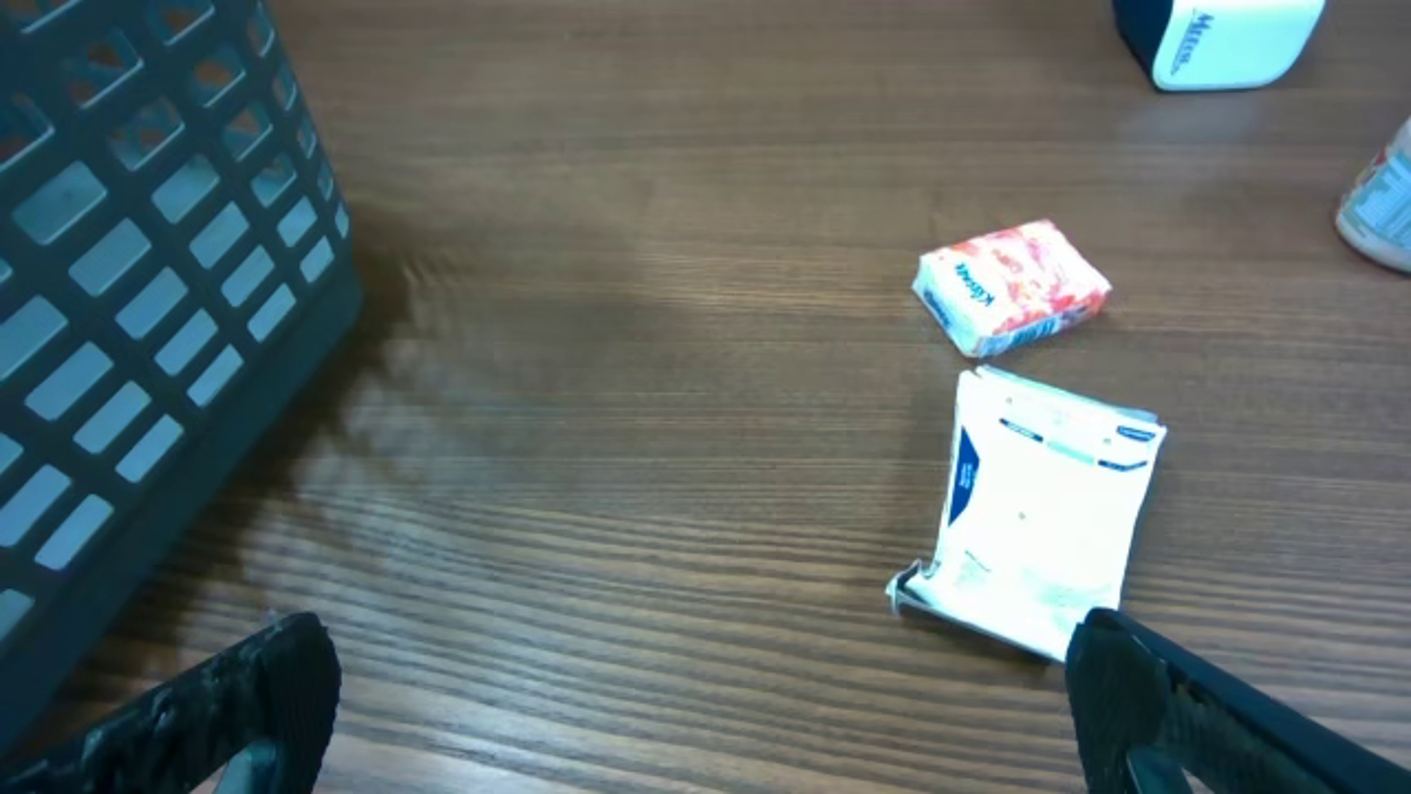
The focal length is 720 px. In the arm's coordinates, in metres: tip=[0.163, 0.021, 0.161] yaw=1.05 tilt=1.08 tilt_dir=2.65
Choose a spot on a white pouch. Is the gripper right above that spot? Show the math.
White pouch: pixel (1037, 508)
Going straight down, the gripper lands: below the image
Offset right in the image ≈ 0.120 m
Offset up in the image ≈ 0.098 m
Image right, in the arm's axes = (cos(yaw), sin(yaw)) = (cos(1.05), sin(1.05)) = (0.498, 0.867)
Image up, in the arm's axes = (-sin(yaw), cos(yaw)) = (-0.867, 0.498)
Move = offset right × image right + offset up × image up = 0.120 × (0.498, 0.867) + 0.098 × (-0.867, 0.498) = (-0.025, 0.153) m
New position = tip + move = (0.163, 0.021) + (-0.025, 0.153) = (0.138, 0.174) m
Length of the move = √((-0.025)² + 0.153²) = 0.155 m
Lined up (within 0.02 m)? 0.155 ≥ 0.02, so no
